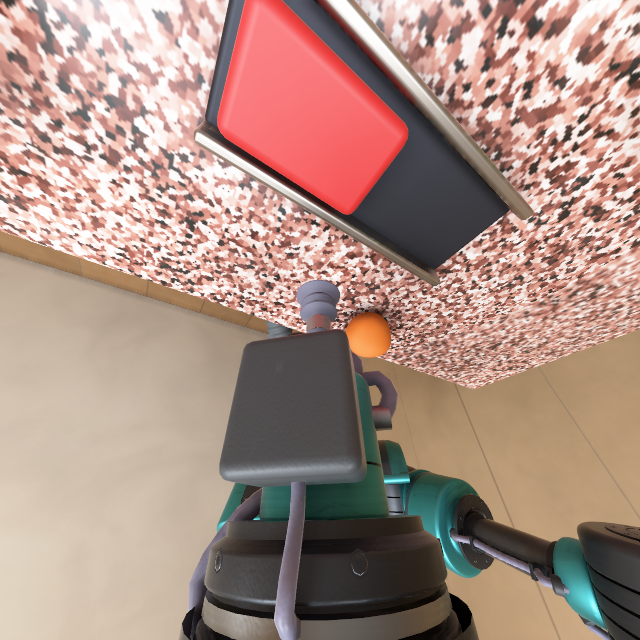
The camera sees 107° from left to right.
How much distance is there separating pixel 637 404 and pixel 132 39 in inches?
44.29

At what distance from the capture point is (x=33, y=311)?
42.90 inches

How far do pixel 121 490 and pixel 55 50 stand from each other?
1329 millimetres

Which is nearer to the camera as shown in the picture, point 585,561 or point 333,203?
point 333,203

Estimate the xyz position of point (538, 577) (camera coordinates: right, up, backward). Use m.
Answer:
(0.188, -0.222, -0.204)

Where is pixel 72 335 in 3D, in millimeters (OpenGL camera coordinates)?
(-1171, -73, -1120)

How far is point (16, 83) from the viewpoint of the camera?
4.69 inches

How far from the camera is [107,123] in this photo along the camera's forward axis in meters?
0.132

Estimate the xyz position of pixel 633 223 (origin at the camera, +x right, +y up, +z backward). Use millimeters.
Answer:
(255, 79, -193)

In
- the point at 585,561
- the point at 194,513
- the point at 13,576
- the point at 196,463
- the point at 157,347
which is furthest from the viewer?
the point at 157,347

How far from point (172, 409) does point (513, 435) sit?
1452mm

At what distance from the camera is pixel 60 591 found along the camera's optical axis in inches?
29.58

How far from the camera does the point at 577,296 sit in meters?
0.260

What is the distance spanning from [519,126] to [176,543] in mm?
1457

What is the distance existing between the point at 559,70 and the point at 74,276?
1.831 metres

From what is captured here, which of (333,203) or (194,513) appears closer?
(333,203)

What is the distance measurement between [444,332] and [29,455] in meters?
1.422

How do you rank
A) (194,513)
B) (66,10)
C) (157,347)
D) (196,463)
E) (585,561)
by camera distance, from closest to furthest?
(66,10) → (585,561) → (194,513) → (196,463) → (157,347)

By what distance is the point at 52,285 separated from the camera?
1.185m

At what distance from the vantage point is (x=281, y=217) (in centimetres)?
17.8

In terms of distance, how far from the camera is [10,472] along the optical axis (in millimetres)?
821

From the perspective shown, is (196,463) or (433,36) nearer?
(433,36)

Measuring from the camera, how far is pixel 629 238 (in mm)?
204
